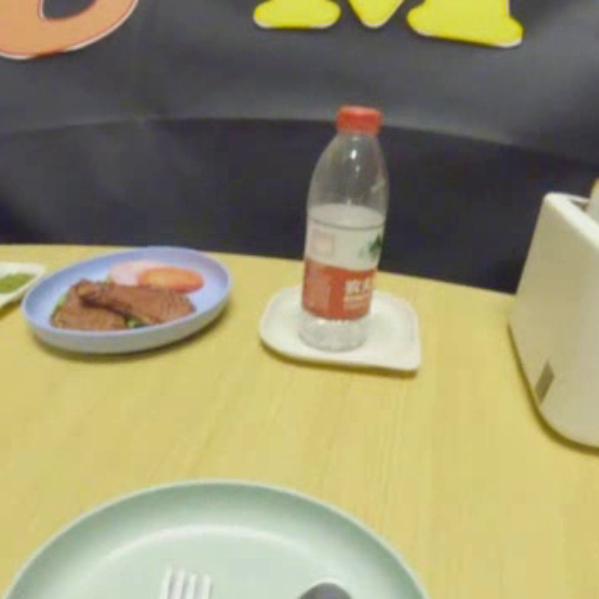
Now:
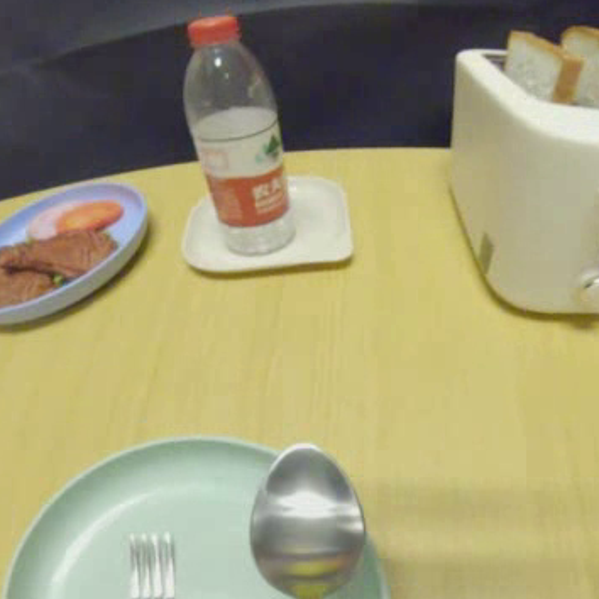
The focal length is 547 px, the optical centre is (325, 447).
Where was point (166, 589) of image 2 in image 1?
out of view
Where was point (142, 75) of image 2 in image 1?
[244, 165]
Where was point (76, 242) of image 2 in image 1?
[157, 296]
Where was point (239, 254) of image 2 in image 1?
[311, 346]
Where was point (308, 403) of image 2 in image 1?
[364, 488]
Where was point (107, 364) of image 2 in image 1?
[165, 411]
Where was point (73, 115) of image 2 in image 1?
[176, 185]
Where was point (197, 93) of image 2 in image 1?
[322, 180]
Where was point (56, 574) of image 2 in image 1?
[72, 583]
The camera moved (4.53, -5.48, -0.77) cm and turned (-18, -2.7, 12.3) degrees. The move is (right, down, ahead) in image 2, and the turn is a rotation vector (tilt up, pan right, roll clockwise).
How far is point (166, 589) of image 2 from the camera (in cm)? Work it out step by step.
Same point in image 1: out of view, so can't triangulate
Depth by eye ≈ 27.2 cm
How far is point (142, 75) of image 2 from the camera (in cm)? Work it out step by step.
Same point in image 1: (244, 165)
Lens distortion: too large to triangulate
Depth by eye ≈ 48.8 cm
